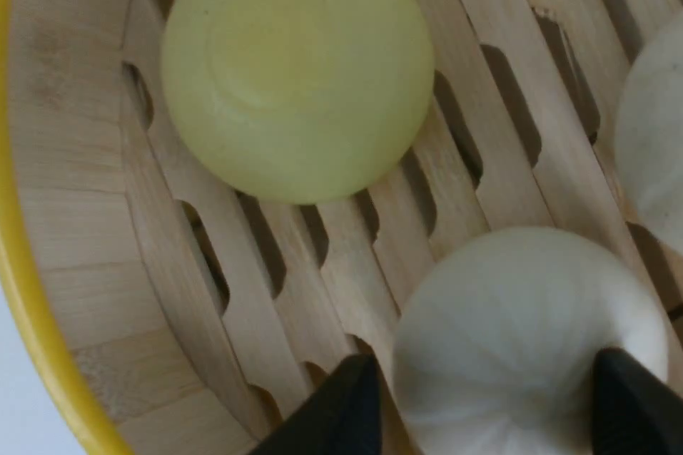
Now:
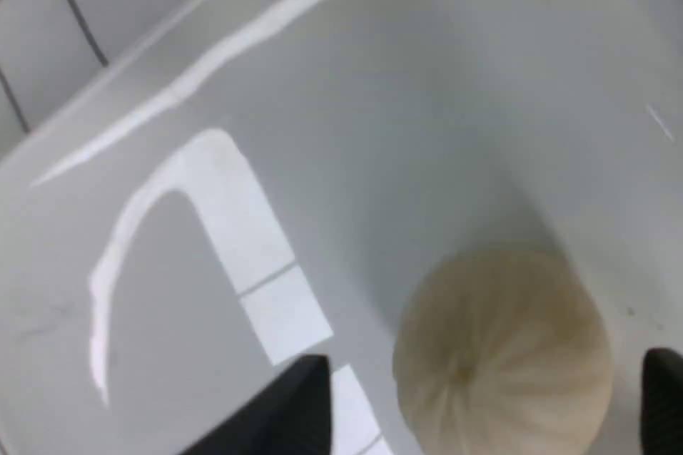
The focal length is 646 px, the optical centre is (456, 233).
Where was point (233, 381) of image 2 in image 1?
out of view
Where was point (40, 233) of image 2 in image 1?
out of view
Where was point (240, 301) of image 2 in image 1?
out of view
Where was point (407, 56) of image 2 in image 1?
out of view
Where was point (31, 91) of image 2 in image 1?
out of view
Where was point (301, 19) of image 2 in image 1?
out of view
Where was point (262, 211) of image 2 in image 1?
out of view
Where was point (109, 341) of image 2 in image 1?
out of view
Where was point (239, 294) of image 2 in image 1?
out of view
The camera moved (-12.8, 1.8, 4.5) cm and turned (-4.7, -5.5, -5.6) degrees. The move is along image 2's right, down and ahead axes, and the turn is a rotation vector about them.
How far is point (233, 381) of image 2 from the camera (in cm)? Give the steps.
Match in image 1: out of view, so can't triangulate
Depth by eye ≈ 20.2 cm
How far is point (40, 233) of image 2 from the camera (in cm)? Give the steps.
Match in image 1: out of view, so can't triangulate
Depth by eye ≈ 21.1 cm
